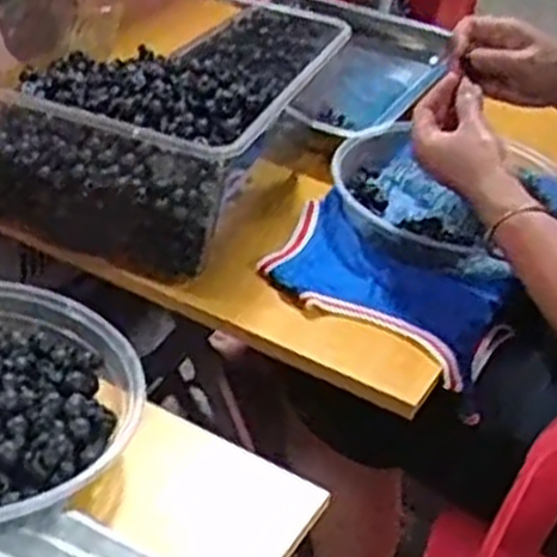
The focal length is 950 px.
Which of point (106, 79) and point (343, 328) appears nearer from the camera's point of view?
point (343, 328)

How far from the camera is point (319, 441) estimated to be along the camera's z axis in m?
0.941

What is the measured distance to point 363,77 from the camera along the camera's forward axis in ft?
3.919

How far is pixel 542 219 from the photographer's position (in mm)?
722

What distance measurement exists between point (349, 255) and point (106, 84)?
26.2cm

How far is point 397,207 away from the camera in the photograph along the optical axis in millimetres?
933

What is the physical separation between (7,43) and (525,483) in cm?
71.1

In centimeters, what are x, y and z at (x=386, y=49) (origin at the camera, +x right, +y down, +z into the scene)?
(13.5, -28.8, 124.3)

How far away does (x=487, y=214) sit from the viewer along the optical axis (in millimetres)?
764

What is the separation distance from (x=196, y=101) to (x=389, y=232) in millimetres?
197

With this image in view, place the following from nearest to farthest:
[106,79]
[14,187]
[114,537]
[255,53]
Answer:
[114,537], [14,187], [106,79], [255,53]

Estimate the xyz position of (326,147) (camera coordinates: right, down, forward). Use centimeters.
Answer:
(4.8, -13.1, 97.7)

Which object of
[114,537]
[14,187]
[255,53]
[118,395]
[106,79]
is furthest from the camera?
[255,53]

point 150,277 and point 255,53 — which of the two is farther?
point 255,53

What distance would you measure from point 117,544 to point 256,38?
0.776 metres

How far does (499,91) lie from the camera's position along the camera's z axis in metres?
0.888

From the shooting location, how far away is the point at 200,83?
2.723 feet

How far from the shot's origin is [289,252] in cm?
82.4

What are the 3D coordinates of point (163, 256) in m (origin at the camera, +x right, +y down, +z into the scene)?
(-0.091, -0.017, 0.752)

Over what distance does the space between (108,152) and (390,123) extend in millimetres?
313

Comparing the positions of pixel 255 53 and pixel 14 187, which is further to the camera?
pixel 255 53

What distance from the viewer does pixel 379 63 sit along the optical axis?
1223 mm

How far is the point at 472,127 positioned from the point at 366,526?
41.3cm
